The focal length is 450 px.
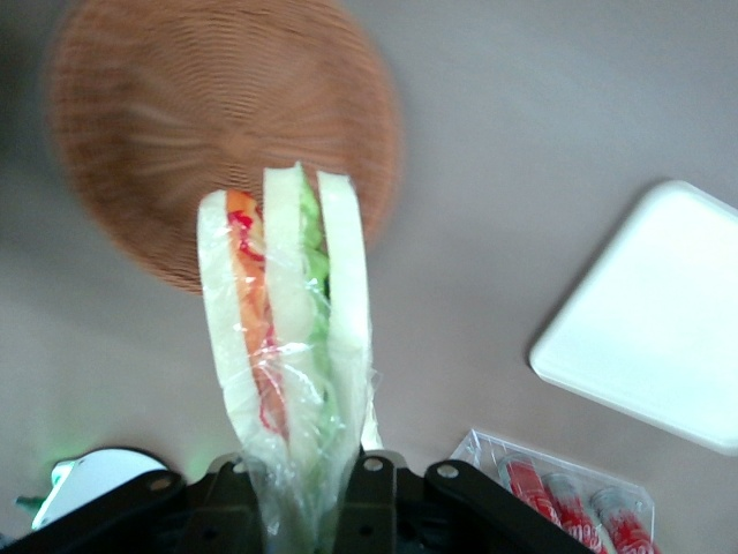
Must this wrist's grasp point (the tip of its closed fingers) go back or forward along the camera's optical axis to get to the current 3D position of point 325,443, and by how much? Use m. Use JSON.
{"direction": "back", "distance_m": 0.054}

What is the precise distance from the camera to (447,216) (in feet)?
1.528

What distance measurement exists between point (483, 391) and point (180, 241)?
0.398 metres

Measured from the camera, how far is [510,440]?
607mm

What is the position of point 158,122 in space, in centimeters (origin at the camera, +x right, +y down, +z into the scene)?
(-19.8, -14.9, 41.3)

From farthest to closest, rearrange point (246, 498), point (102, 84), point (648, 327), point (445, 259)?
point (648, 327) → point (445, 259) → point (102, 84) → point (246, 498)

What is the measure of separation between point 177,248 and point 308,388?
1.264 ft

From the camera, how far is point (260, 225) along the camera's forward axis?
123mm

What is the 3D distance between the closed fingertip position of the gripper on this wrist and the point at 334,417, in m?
0.055

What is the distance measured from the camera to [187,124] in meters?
0.415

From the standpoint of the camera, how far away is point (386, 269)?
489mm

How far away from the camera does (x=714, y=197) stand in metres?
0.467

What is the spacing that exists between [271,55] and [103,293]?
316 millimetres

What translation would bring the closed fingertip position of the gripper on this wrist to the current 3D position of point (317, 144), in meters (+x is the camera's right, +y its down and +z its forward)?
(-0.040, -0.183, 0.260)

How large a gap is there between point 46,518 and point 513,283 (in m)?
0.618

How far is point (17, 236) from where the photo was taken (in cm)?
46.1

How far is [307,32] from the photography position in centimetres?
37.4

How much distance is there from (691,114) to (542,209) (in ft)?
0.524

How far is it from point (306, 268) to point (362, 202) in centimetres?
32.5

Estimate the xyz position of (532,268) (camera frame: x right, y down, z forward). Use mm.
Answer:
(177, -16, 495)

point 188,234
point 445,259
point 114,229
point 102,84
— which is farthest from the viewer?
point 445,259

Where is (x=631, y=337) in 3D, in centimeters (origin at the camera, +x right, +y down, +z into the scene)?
(31.6, 6.6, 54.2)

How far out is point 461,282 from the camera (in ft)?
1.639

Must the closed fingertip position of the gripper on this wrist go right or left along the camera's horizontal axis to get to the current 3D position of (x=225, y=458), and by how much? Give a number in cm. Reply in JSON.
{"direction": "left", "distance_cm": 2.8}

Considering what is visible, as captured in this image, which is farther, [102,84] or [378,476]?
[102,84]

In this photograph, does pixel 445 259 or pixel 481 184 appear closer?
pixel 481 184

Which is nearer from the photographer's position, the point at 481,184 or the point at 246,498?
the point at 246,498
